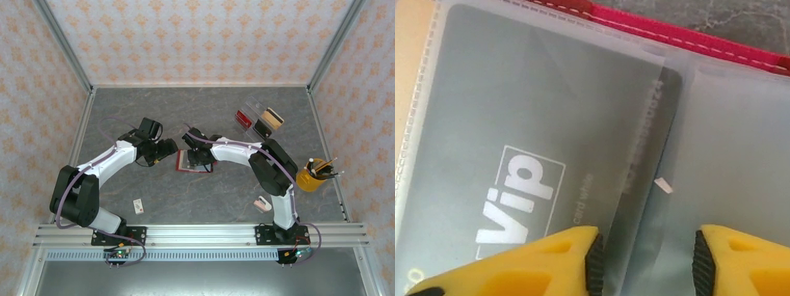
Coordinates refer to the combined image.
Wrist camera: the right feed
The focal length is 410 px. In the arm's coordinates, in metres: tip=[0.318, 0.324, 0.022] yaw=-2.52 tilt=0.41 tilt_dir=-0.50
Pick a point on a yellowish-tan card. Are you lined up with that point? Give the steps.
Yellowish-tan card: pixel (401, 105)
Where the gripper would land: (651, 242)
Error right in the image ≈ -0.060 m
Error up in the image ≈ 0.032 m
Image right, in the arm's axes = (cos(yaw), sin(yaw)) = (cos(-2.52), sin(-2.52)) = (-0.813, -0.582)
Image up, in the arm's axes = (-sin(yaw), cos(yaw)) = (0.582, -0.813)
Move = error right · image right + error up · image up = -0.060 · (-0.813, -0.582) + 0.032 · (0.582, -0.813) = (0.067, 0.009) m
Goal = tip + move = (0.318, 0.324) + (0.067, 0.009) = (0.385, 0.333) m
Distance to move = √(0.067² + 0.009²) = 0.068 m
Lined up (within 0.02 m)? 0.068 ≥ 0.02, so no
